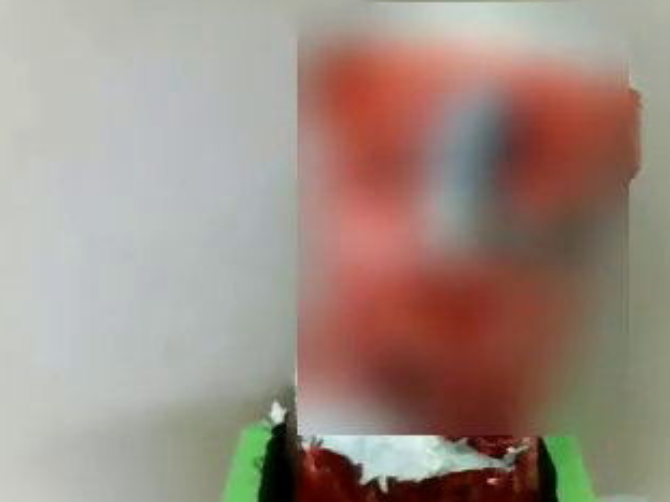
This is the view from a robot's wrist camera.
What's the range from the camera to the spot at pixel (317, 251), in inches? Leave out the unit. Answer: 4.4
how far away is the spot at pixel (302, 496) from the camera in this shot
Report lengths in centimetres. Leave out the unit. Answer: 11.6
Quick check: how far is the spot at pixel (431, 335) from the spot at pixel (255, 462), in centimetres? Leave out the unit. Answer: 3.6
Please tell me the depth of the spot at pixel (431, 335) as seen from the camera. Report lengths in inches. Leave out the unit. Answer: 4.4
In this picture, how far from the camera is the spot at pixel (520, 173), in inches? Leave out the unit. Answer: 4.2
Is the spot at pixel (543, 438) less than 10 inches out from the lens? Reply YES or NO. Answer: YES
